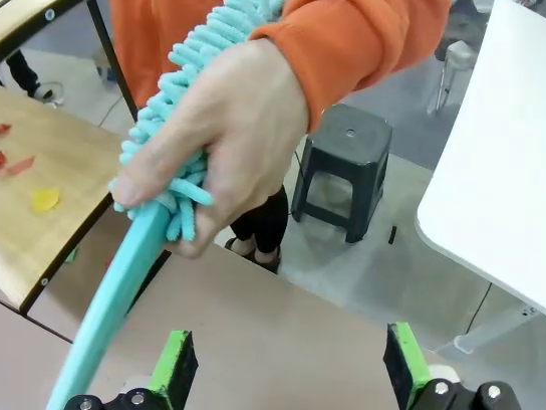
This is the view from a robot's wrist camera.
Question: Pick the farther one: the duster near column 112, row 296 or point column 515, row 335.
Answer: point column 515, row 335

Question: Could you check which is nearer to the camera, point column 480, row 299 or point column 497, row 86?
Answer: point column 497, row 86

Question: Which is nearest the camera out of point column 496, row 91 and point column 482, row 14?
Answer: point column 496, row 91

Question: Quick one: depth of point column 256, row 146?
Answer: ~179 mm

